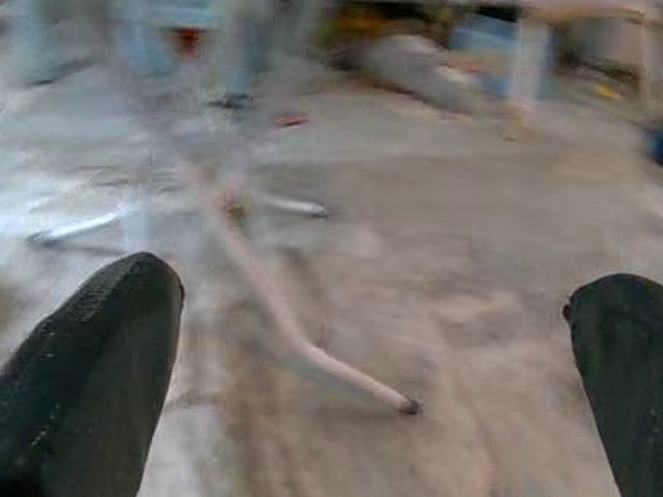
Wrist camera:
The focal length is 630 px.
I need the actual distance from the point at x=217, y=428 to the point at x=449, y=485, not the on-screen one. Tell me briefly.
roughly 0.36 m
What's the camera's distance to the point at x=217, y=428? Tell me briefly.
Approximately 0.95 m.
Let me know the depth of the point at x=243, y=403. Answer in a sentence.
That's 0.99 m.
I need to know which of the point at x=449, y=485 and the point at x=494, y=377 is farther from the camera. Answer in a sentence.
I think the point at x=494, y=377.
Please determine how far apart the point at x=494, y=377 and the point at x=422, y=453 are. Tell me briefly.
Just about 0.22 m.
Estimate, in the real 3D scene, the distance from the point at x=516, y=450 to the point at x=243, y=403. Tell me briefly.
roughly 0.44 m
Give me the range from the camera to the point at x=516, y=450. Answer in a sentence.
The camera is 0.99 m from the point at x=516, y=450.
